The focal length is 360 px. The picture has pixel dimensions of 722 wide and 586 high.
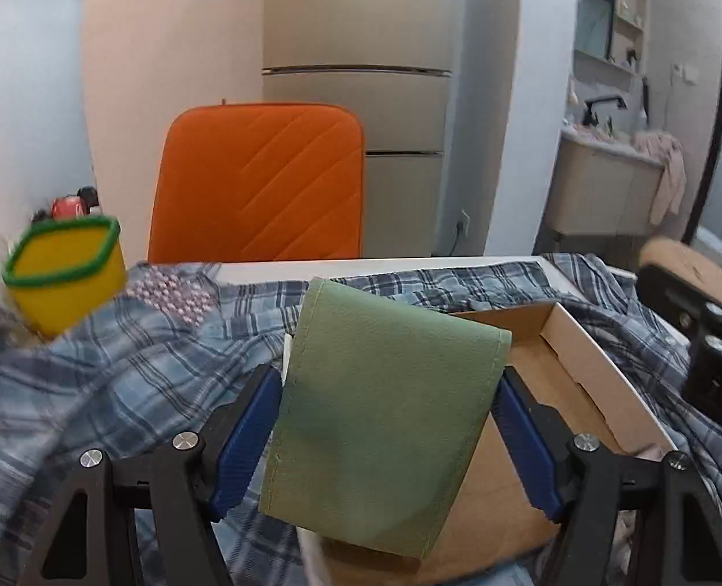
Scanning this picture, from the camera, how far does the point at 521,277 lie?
407 mm

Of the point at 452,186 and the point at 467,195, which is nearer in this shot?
the point at 467,195

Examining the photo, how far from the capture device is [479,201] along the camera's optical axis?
1.279 metres

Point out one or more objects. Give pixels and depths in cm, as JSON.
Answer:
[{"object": "shallow cardboard box", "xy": [586, 354], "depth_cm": 25.2}]

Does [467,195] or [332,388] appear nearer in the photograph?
[332,388]

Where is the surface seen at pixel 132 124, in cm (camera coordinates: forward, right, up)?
(117.1, -100.4, 70.9)

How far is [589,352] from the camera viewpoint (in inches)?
9.78

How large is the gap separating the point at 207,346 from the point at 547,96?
4.056 feet

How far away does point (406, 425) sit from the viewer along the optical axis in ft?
0.356

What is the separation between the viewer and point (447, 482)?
106 mm

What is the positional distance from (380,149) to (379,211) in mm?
192

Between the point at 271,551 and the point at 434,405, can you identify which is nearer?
the point at 434,405

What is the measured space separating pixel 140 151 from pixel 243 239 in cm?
123.8

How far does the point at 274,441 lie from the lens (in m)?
0.114

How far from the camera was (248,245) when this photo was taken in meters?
0.488

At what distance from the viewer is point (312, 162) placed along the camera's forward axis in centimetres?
41.7

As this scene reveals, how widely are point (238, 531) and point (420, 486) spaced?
0.128 meters

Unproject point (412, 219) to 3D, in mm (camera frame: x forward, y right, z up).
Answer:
(1082, 161, 231)
